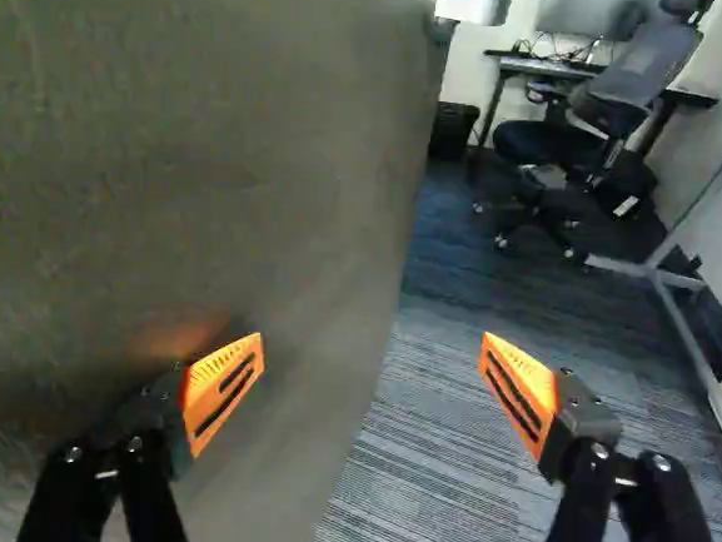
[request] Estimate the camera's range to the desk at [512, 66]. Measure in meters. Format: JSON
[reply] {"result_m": 1.861}
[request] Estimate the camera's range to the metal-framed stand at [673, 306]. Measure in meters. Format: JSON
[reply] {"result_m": 1.264}
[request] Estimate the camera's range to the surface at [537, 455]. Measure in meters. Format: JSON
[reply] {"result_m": 0.123}
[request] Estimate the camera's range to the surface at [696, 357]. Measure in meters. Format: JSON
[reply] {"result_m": 1.075}
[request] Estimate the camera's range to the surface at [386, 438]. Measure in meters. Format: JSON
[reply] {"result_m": 0.907}
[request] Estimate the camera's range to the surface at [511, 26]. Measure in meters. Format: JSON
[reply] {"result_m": 2.081}
